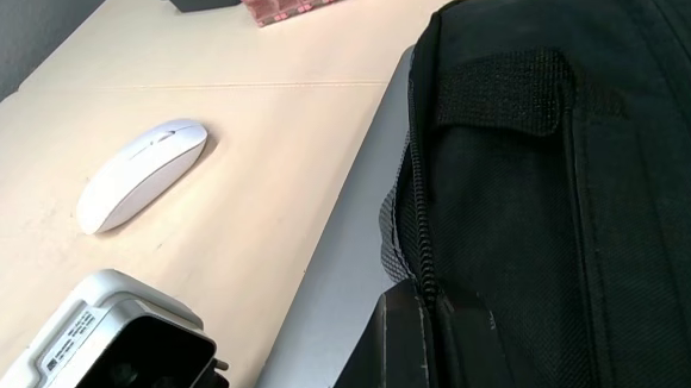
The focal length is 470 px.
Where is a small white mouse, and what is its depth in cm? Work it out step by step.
Location: (147, 167)
Edge pixels: (80, 223), (198, 122)
Span in pixels = sqrt((198 - 80)^2 + (223 - 122)^2) = 155 px
True span: about 11.0 cm
Distance from the camera = focal length * true span / span in pixels = 470 * 11.0 / 155 = 33.4 cm
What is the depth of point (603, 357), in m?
0.09
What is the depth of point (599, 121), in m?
0.13
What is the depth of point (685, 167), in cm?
12.0
